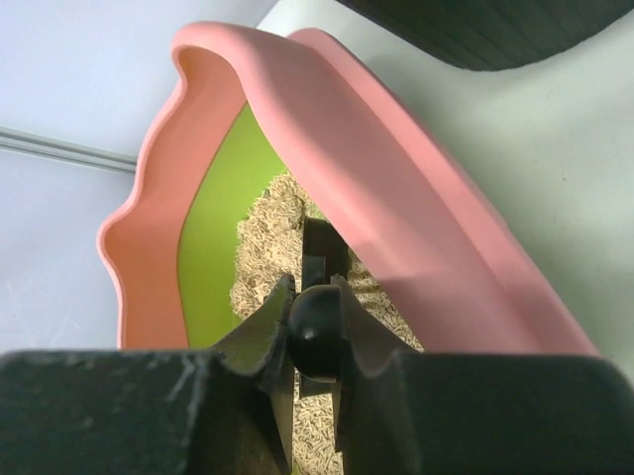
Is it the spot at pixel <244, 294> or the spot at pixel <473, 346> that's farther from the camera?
The spot at pixel <244, 294>
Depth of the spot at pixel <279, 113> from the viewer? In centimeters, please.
15.9 centimeters
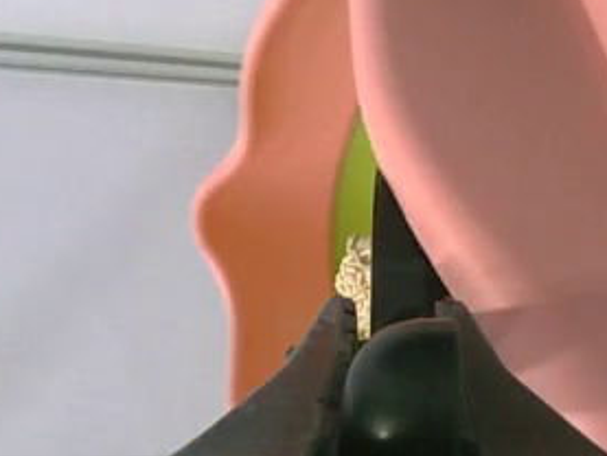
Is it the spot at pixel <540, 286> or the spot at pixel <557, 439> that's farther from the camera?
The spot at pixel <540, 286>
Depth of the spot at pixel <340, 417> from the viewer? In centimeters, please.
10.0 centimeters
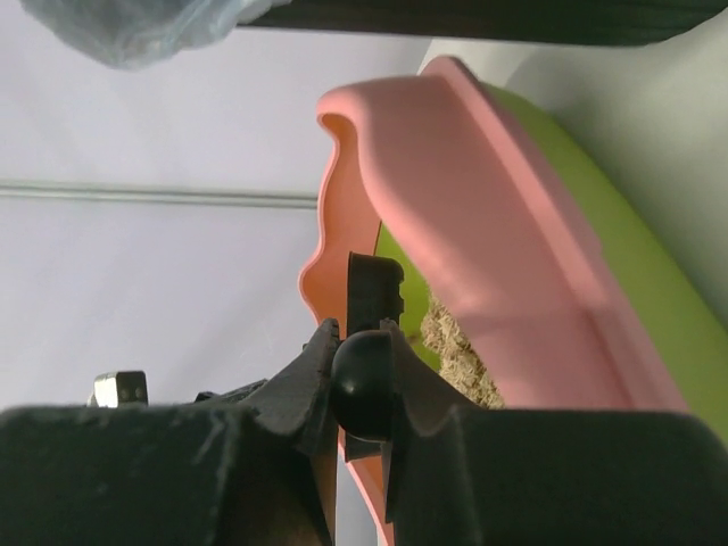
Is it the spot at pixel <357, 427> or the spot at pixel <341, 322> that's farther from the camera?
The spot at pixel <341, 322>
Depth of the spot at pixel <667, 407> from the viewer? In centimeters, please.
12.8 centimeters
